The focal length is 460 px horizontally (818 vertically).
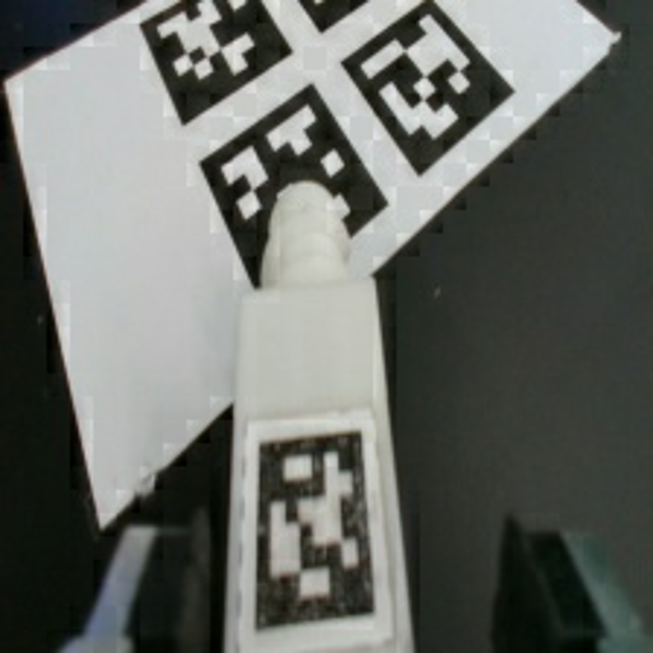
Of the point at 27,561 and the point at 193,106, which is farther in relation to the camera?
the point at 193,106

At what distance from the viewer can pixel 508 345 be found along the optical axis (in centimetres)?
13.1

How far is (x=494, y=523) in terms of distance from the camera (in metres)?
0.112

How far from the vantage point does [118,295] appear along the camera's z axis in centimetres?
14.1

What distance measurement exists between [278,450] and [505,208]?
99 millimetres

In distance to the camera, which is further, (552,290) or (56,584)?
(552,290)

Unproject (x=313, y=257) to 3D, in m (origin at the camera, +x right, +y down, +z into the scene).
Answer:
(-0.004, -0.008, 0.109)

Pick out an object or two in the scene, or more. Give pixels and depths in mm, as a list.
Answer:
- short white tagged plastic leg [307,395]: 91 mm

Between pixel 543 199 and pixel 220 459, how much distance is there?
0.112 meters

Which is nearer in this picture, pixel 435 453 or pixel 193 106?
pixel 435 453

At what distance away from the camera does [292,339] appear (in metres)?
0.096

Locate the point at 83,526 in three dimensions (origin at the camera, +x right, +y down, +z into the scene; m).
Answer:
(-0.061, 0.028, 0.114)

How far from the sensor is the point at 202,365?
0.428 feet

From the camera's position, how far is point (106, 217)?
15.3 centimetres

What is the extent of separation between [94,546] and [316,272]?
0.214ft

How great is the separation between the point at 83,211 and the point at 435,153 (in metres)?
0.121

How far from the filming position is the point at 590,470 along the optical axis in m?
0.116

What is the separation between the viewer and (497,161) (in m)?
0.160
